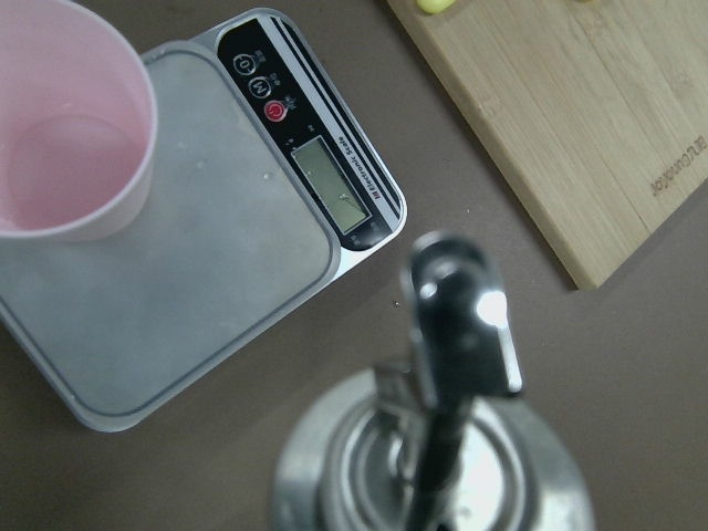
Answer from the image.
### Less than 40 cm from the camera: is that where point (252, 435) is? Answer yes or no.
Yes.

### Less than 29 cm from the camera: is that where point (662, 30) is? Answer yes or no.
No.

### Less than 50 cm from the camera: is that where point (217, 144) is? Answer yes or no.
Yes.

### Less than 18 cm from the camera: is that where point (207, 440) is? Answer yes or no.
No.

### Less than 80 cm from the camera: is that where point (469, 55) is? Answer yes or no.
Yes.

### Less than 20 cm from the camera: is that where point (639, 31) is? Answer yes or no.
No.

